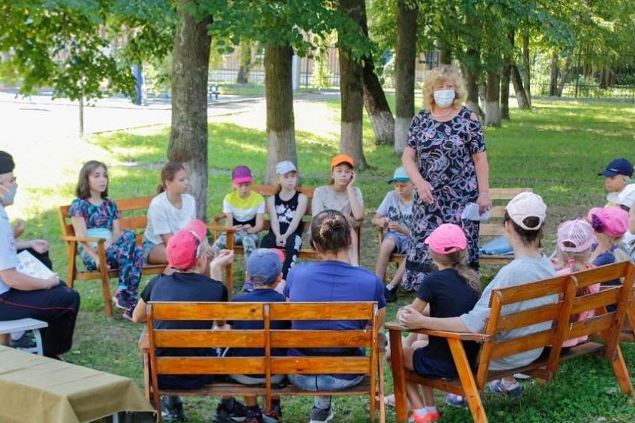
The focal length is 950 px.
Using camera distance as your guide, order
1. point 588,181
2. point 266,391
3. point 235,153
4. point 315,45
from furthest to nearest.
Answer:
point 235,153, point 588,181, point 315,45, point 266,391

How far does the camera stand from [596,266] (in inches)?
232

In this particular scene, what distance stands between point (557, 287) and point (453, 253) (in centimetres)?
58

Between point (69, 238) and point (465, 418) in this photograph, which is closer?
point (465, 418)

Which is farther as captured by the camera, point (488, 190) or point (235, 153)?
point (235, 153)

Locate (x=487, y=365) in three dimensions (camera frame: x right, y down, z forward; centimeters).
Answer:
(87, 79, 487)

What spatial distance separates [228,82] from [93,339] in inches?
1931

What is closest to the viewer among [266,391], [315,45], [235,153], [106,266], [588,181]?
[266,391]

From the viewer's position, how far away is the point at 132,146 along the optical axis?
20798 millimetres

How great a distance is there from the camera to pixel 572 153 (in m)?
21.4

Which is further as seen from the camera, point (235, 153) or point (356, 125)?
point (235, 153)

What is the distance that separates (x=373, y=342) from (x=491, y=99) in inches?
972

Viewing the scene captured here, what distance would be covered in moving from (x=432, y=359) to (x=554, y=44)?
22.5 ft

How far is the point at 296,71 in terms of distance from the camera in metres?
48.5

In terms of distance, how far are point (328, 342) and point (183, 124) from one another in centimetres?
586

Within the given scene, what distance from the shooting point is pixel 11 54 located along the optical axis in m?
11.3

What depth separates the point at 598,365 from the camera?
600 centimetres

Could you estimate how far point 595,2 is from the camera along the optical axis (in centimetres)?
2933

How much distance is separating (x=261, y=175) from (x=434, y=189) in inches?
378

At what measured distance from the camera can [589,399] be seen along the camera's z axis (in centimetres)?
546

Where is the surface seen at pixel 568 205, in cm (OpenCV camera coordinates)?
(360, -9, 1363)

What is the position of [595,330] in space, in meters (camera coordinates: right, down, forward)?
(1.58, 0.68, 5.38)

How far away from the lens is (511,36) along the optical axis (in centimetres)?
2395
